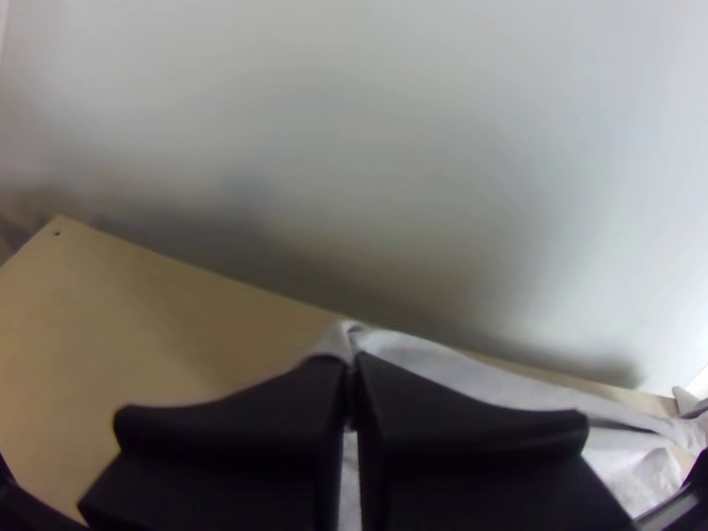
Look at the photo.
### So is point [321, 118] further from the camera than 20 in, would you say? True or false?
False

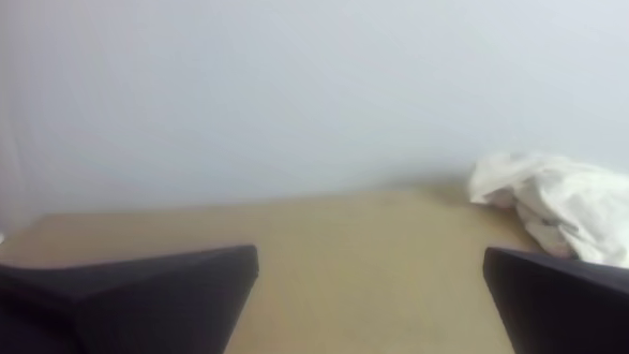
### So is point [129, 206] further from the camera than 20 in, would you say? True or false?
True

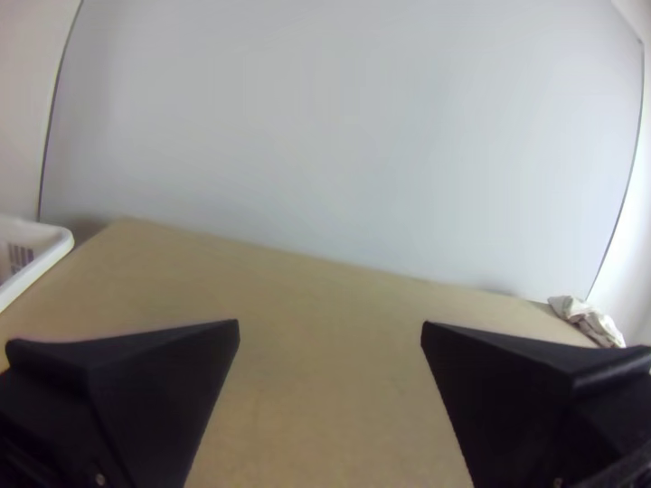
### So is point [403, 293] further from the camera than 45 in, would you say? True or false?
False

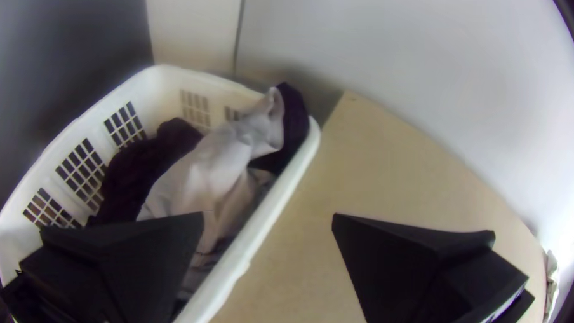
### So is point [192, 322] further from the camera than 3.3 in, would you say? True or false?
True

